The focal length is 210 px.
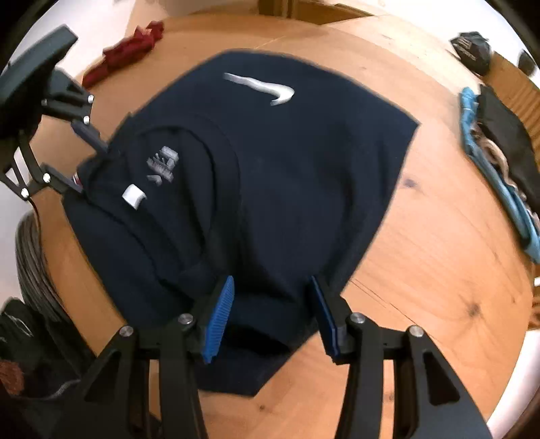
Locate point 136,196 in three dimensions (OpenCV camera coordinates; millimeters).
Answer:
(-124, -30, 165)

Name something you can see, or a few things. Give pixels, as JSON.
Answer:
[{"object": "crumpled red garment", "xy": [128, 50]}, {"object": "small black bag", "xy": [470, 50]}]

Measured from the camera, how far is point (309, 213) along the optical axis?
0.158 meters

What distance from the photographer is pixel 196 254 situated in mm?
151

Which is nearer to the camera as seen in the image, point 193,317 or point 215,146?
point 193,317

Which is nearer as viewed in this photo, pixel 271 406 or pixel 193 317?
pixel 193 317

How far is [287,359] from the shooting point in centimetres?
13.7

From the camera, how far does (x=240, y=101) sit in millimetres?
205

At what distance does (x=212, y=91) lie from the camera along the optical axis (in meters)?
0.216

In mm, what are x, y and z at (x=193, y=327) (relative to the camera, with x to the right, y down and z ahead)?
(-31, 41, 75)

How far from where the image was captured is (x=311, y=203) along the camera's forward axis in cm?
16.1

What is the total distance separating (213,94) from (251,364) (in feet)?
0.935

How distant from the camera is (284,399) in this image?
0.127 m

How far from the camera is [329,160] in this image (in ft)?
0.568

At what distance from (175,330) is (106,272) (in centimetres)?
14.0

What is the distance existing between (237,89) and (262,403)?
0.329m

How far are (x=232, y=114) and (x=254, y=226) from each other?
0.436ft

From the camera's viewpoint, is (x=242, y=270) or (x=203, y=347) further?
(x=242, y=270)
